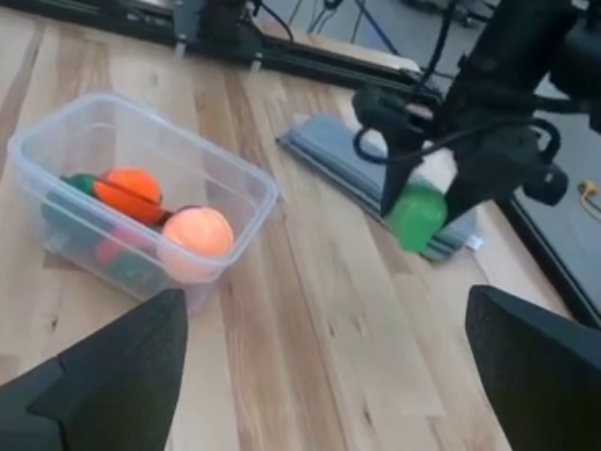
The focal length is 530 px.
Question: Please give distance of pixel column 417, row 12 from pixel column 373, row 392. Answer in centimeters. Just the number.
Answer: 468.7

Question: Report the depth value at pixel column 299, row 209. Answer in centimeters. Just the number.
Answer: 54.7

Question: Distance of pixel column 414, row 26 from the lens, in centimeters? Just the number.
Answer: 421.6

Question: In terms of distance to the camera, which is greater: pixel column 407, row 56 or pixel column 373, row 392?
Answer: pixel column 407, row 56

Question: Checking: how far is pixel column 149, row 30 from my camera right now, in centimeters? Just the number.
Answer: 68.0

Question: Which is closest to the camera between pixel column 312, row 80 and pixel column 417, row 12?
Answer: pixel column 312, row 80

